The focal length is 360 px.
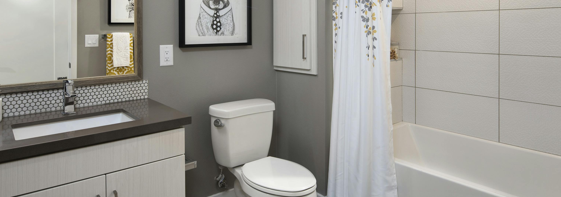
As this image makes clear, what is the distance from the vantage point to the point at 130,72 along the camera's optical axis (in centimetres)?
193

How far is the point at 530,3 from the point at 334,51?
1.10 metres

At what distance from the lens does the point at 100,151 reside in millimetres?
1346

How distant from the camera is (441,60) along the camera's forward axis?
8.03 feet

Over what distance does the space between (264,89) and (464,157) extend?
54.5 inches

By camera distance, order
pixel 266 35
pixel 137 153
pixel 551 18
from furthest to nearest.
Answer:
pixel 266 35 → pixel 551 18 → pixel 137 153

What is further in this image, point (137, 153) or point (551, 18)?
point (551, 18)

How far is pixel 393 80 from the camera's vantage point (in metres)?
2.61

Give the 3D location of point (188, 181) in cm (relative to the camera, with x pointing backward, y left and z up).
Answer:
(-226, 58, -52)

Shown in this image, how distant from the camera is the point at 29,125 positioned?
4.94 ft

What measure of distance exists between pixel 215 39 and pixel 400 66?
4.44ft

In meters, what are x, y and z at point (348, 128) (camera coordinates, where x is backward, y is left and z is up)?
(-2.09, -0.39, -0.17)

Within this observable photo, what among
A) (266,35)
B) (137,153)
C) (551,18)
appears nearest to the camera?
(137,153)

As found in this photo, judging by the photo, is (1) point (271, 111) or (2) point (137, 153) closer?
(2) point (137, 153)

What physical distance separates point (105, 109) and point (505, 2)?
7.44 ft

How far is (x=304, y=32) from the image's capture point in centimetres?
225

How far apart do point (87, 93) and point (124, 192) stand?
0.65m

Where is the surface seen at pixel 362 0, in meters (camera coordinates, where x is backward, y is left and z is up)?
(-1.96, -0.44, 0.54)

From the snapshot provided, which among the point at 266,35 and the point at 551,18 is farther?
the point at 266,35

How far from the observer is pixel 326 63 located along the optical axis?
222 centimetres

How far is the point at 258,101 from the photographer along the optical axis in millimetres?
2253

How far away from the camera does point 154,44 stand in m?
2.01

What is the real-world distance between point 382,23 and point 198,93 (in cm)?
116
